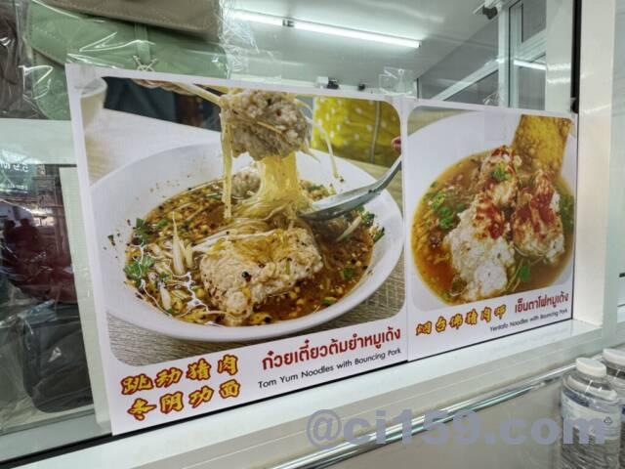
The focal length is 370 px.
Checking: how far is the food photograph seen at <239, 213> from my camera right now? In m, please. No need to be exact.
0.36 metres.
